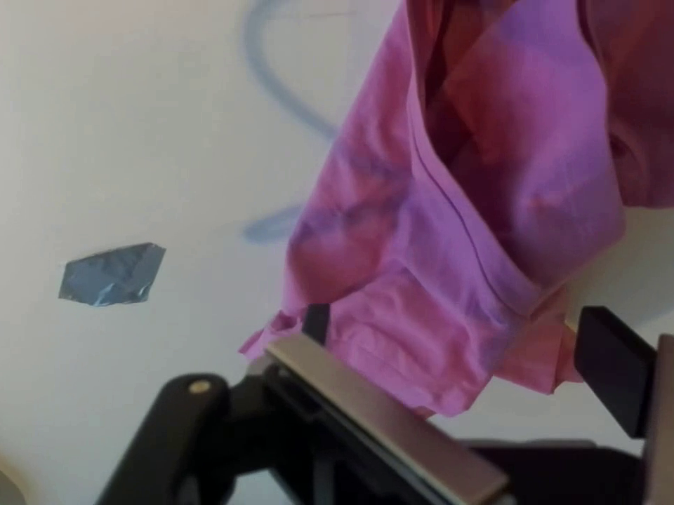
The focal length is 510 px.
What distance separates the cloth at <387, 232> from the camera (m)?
0.25 meters
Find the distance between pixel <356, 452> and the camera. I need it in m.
0.09 meters
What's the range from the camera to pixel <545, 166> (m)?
0.17 meters
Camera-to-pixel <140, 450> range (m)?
0.09 meters
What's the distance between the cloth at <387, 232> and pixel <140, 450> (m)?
0.18 meters
